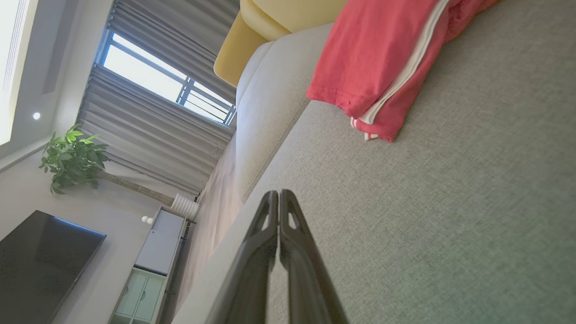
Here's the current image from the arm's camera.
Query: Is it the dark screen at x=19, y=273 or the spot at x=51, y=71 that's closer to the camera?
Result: The dark screen at x=19, y=273.
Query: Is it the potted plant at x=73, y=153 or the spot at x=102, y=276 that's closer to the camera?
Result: The spot at x=102, y=276.
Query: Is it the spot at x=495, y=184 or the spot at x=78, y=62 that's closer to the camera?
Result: The spot at x=495, y=184.
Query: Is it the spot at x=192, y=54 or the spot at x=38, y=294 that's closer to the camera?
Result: The spot at x=38, y=294.
